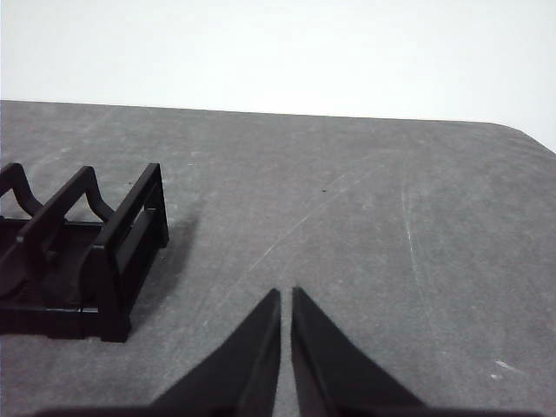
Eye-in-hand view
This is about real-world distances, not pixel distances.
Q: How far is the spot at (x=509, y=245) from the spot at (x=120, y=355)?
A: ~35.6 cm.
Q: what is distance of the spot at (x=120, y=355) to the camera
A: ~25.3 cm.
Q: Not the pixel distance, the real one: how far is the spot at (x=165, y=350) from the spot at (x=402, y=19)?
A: ~61.6 cm.
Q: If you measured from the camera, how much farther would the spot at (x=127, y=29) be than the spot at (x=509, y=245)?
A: ~26.0 cm.
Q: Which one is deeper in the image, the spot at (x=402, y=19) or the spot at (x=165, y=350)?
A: The spot at (x=402, y=19).
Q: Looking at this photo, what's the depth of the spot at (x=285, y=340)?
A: ~27.1 cm.
